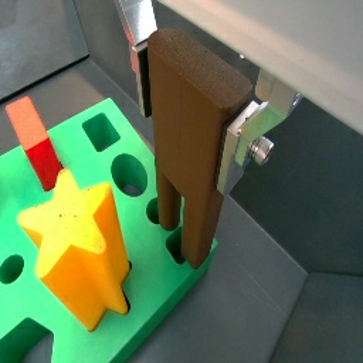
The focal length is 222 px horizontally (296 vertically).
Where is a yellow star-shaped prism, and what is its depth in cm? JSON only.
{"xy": [80, 241], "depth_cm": 12.1}
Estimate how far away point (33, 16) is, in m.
0.409
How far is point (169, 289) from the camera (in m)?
0.210
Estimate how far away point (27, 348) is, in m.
0.217
